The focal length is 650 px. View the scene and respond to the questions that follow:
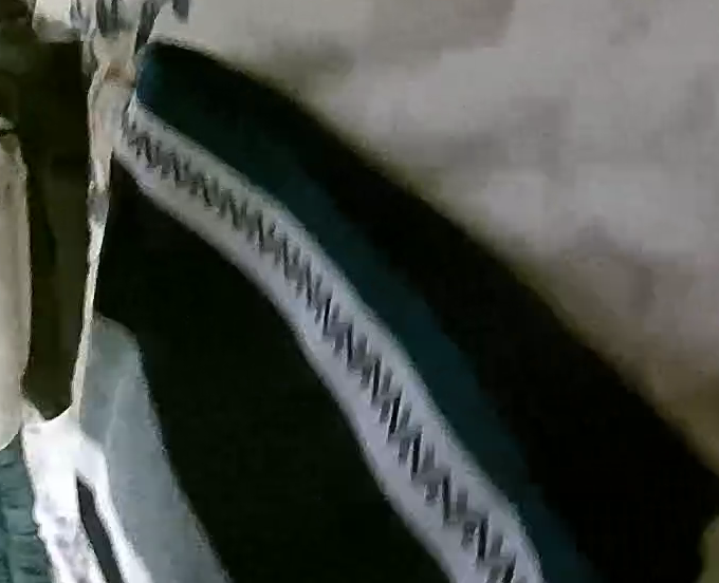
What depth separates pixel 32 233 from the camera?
0.38 metres

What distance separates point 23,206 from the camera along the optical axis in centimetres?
36.4

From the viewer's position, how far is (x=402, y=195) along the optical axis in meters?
0.16

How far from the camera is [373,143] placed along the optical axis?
6.66 inches
